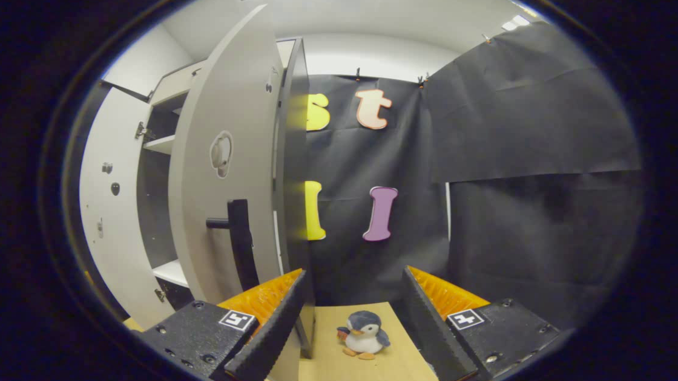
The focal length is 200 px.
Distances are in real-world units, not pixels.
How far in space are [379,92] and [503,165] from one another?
74.8 centimetres

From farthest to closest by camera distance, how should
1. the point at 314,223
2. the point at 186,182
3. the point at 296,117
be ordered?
the point at 314,223
the point at 296,117
the point at 186,182

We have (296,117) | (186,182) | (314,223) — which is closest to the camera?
(186,182)

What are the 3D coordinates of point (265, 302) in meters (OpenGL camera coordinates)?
(-0.044, -0.073, -0.089)

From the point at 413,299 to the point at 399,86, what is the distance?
1146mm

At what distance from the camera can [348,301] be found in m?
0.876

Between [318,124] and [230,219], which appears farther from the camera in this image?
[318,124]

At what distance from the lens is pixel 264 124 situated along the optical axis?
28.8cm

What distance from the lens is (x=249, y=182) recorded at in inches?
9.48

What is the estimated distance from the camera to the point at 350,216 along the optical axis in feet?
2.898

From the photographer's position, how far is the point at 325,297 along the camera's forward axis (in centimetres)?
86.9

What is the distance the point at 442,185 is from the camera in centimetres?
86.9

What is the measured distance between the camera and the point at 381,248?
882 millimetres

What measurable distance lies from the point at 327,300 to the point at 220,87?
1.064 m

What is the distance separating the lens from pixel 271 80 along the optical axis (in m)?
0.286

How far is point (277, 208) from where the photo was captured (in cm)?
34.1

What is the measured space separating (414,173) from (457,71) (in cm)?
63.2

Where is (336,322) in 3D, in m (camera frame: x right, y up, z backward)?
(-0.023, -0.641, -0.651)

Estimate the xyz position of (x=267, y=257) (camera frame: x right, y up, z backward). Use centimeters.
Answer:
(-11.8, -12.3, -28.6)

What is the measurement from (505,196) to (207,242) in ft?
2.623

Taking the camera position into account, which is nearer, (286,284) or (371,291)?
(286,284)

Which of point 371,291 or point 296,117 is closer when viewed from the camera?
point 296,117

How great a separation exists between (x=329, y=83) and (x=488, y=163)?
2.960 feet
